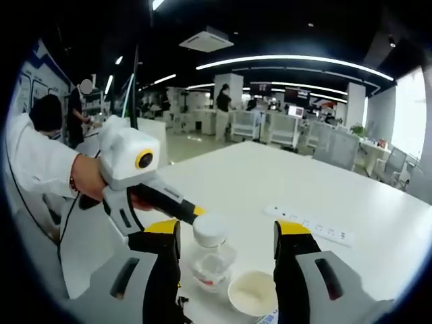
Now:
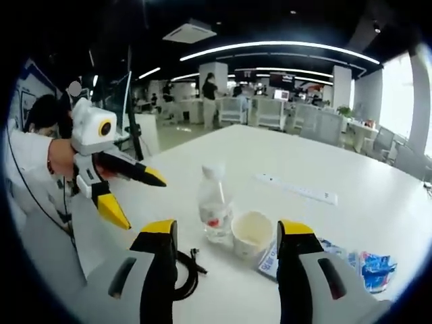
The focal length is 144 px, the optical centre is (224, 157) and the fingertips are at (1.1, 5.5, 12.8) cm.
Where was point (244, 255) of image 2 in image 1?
[240, 312]
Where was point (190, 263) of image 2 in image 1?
[177, 310]
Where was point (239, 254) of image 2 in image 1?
[234, 309]
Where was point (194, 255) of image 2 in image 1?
[182, 304]
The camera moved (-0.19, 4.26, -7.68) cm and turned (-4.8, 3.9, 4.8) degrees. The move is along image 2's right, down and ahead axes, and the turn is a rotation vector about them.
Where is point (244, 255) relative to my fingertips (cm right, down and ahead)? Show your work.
Match in image 1: (240, 312)
Lens distortion: too large to triangulate
Depth by eye: about 20.7 cm
Right of the camera: about 3.6 cm
Down from the camera: about 17.3 cm
From the fingertips = (right, down, depth) - fingertips = (3.6, 17.3, 20.7) - (1.1, 5.5, 12.8) = (2.5, 11.8, 7.9) cm
Between the fingers? no
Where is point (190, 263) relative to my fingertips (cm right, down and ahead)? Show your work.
Match in image 1: (177, 310)
Lens distortion: too large to triangulate
Depth by eye: about 19.7 cm
Right of the camera: about -5.9 cm
Down from the camera: about 18.9 cm
From the fingertips = (right, down, depth) - fingertips = (-5.9, 18.9, 19.7) - (1.1, 5.5, 12.8) = (-7.0, 13.4, 6.9) cm
Between the fingers? no
